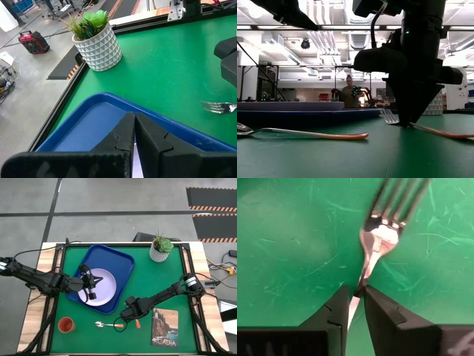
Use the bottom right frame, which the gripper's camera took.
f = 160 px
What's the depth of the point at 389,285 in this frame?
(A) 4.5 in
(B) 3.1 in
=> A
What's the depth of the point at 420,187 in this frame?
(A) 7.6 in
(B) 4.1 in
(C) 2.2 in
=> B
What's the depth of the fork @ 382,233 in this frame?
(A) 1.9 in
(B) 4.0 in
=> B
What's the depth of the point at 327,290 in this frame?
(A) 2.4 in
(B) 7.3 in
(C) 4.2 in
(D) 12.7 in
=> C
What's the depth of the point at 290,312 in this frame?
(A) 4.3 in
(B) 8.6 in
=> A
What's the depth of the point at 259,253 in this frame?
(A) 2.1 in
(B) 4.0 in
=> B
